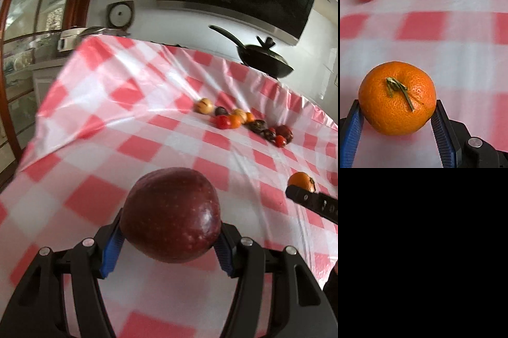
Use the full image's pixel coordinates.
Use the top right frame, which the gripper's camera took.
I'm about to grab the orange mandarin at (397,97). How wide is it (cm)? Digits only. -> 4.6
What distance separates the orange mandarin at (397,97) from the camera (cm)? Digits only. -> 10.7
